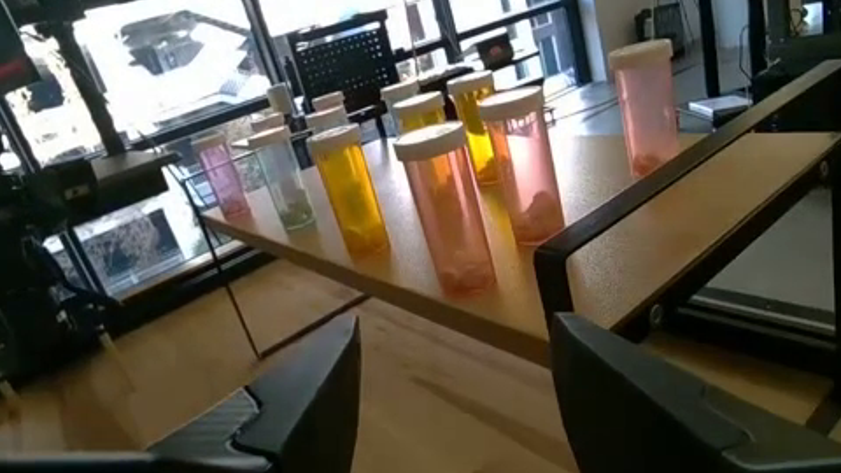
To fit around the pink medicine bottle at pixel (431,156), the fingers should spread 22 millimeters.
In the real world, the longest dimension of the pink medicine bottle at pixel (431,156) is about 65 millimeters.
